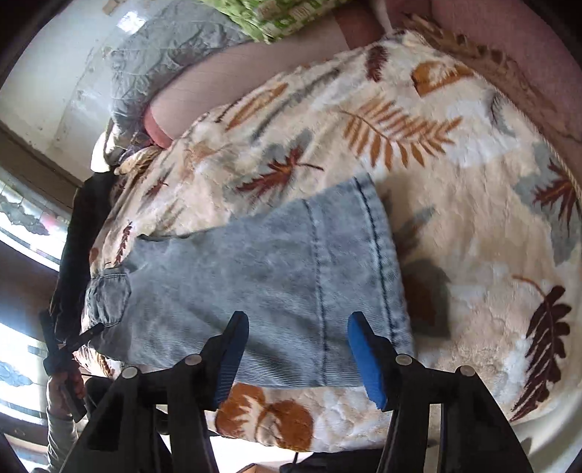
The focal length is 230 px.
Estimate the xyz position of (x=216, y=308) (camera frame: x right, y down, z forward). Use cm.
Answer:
(-8.0, 7.5, 22.4)

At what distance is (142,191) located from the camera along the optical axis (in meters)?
0.56

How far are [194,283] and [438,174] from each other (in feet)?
0.97

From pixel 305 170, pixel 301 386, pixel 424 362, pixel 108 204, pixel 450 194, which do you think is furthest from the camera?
pixel 108 204

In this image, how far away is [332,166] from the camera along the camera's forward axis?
0.25 meters

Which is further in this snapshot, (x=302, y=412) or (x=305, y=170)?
(x=305, y=170)

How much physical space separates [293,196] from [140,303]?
287 mm

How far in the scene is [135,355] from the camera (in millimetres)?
238

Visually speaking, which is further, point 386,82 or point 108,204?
point 108,204

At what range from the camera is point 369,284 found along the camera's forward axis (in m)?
0.15

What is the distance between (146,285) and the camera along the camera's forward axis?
29.6 centimetres

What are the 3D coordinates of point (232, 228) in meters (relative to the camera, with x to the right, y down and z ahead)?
(-0.071, -0.011, 0.271)

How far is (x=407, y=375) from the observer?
0.06 metres

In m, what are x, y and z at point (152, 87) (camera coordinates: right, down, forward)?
(-0.437, -0.483, 0.506)

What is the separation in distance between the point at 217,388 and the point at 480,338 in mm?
170

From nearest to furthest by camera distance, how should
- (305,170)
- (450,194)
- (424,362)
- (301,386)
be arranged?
(424,362)
(301,386)
(450,194)
(305,170)

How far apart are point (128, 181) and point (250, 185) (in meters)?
0.64

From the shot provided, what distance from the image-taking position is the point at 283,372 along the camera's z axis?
155mm

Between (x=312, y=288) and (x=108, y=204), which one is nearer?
(x=312, y=288)

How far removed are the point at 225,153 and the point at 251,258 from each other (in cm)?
22.5

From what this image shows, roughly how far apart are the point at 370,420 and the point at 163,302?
0.27 metres

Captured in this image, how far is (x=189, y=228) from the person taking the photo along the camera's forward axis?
0.34 meters

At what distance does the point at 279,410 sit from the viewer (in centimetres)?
15.6
